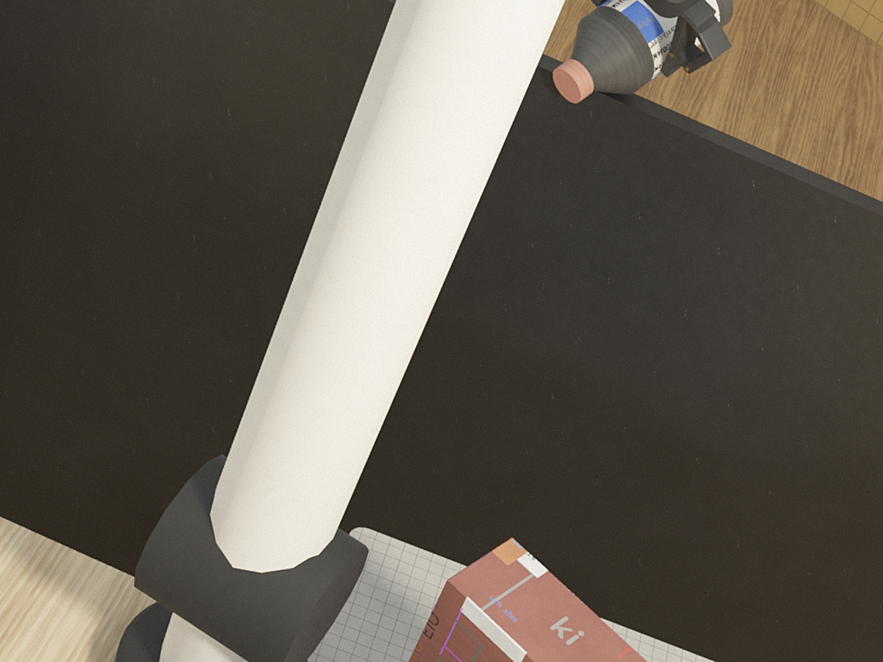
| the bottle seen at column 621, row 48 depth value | 131 cm |
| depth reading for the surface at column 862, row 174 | 344 cm |
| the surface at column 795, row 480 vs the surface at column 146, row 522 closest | the surface at column 795, row 480 |
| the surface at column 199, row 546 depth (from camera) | 111 cm |
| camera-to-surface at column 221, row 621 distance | 112 cm |
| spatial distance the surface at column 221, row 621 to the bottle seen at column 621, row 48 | 51 cm |
